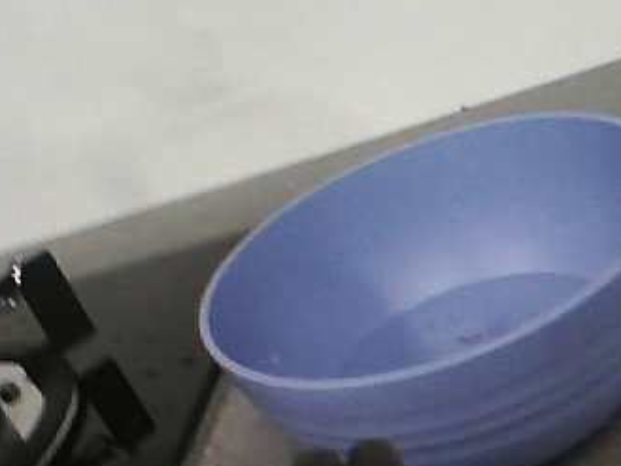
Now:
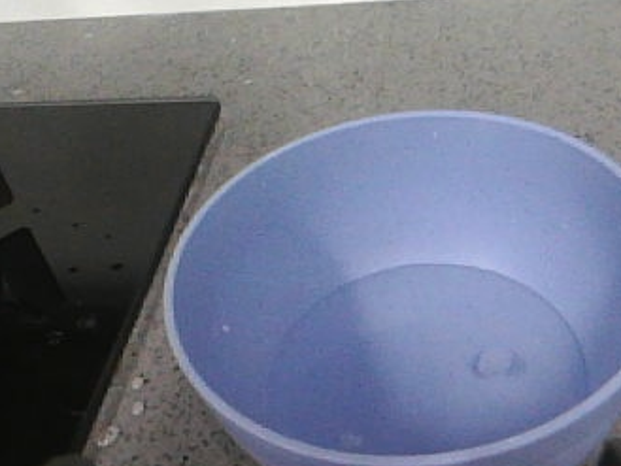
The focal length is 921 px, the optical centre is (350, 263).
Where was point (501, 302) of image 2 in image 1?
[547, 296]
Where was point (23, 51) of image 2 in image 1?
[110, 237]
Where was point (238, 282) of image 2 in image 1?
[278, 310]
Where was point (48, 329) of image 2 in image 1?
[127, 426]
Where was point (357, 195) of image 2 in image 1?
[385, 224]
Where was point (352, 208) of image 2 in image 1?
[383, 238]
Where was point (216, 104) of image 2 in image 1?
hidden
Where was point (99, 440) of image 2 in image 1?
out of view
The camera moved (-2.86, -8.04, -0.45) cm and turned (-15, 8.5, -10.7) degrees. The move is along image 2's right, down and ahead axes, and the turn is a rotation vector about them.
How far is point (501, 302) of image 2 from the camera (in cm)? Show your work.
In image 1: (547, 296)
Lens distortion: small
With the camera's turn undone = (547, 296) rotated by (15, -8.5, 10.7) degrees = (423, 78)
Disparity in y = 78 - 302 = -224 px
Pixels from centre = 78 - 263 = -185 px
Depth = (focal length × move down - pixels from centre × move ahead) / disparity = (921 × (-8.04) - (-185) × (-0.45)) / (-224) = (-7404.84 - 83.25) / (-224) = -7488.09 / (-224) = 33.4 cm
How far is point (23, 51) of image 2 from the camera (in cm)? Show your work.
In image 1: (110, 237)
Lens distortion: small
With the camera's turn undone = (110, 237) rotated by (15, -8.5, 10.7) degrees = (-25, -83)
Disparity in y = -83 - 51 = -134 px
Pixels from centre = -83 - 263 = -346 px
Depth = (focal length × move down - pixels from centre × move ahead) / disparity = (921 × (-8.04) - (-346) × (-0.45)) / (-134) = (-7404.84 - 155.7) / (-134) = -7560.54 / (-134) = 56.4 cm
